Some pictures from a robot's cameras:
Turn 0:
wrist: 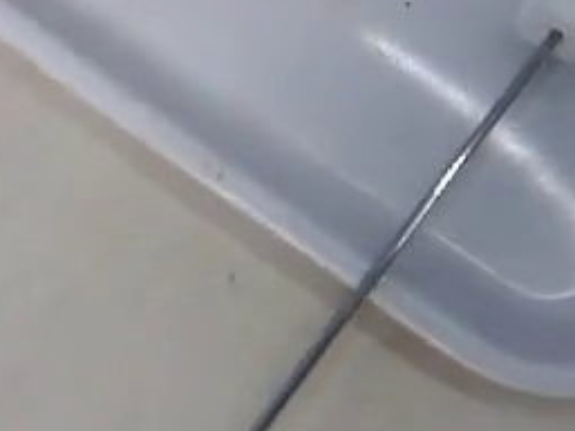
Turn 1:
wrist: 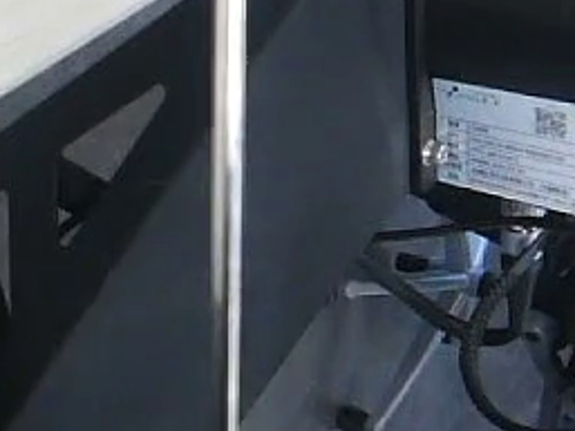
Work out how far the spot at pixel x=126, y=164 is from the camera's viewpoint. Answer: Measured from the camera, the spot at pixel x=126, y=164 is 0.325 metres away.
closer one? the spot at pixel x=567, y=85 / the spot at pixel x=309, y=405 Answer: Of the spot at pixel x=309, y=405 and the spot at pixel x=567, y=85, the one nearer the lens is the spot at pixel x=567, y=85.
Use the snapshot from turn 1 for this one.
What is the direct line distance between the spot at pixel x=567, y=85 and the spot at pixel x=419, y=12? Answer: Measured point to point, the spot at pixel x=567, y=85 and the spot at pixel x=419, y=12 are 0.046 metres apart.
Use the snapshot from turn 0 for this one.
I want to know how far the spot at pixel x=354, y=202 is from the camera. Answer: Relative to the camera, the spot at pixel x=354, y=202 sits at a depth of 0.217 metres.
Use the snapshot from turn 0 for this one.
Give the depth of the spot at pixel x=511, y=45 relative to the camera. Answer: The z-distance from the camera to the spot at pixel x=511, y=45 is 0.227 metres.
